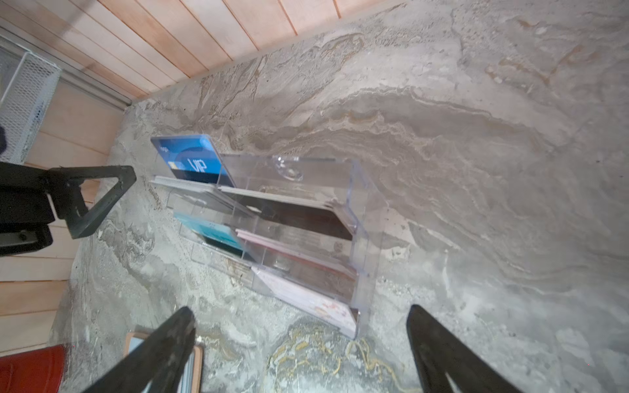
What's the range from the camera to point (487, 217)? Measure in cm. Number only.
15.3
Is point (154, 79) more remote from the camera than point (493, 107)?
yes
Point (296, 143) and point (156, 130): which one is nearer to the camera?
point (296, 143)
Tell me the distance between the camera and point (57, 21). Measure in cm. Number only.
40.3
What distance separates point (213, 249) from the camera? Measure in cm. Number only.
28.2
How far is point (213, 249) located from point (156, 130)? Measure in cm. Number only.
31.7
